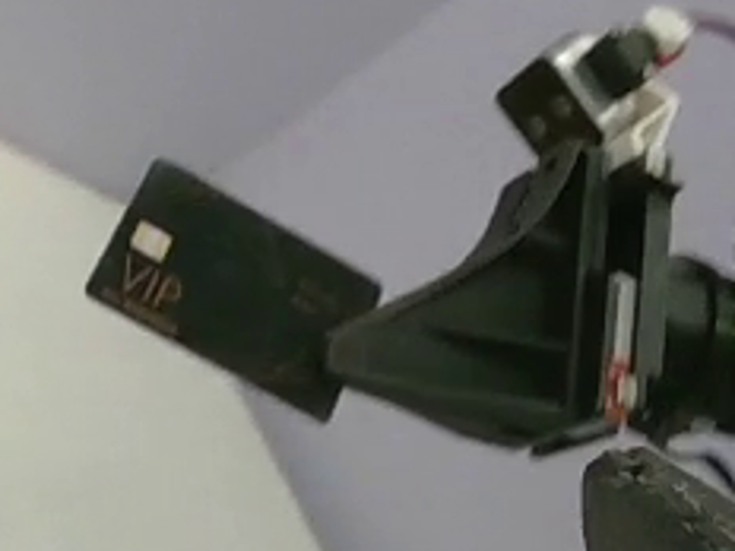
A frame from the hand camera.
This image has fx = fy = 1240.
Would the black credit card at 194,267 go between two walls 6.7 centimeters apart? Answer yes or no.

Yes.

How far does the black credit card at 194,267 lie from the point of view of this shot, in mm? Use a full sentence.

The black credit card at 194,267 is at a depth of 376 millimeters.

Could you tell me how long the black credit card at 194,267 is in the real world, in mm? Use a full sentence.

Along its longest axis, the black credit card at 194,267 measures 72 millimeters.

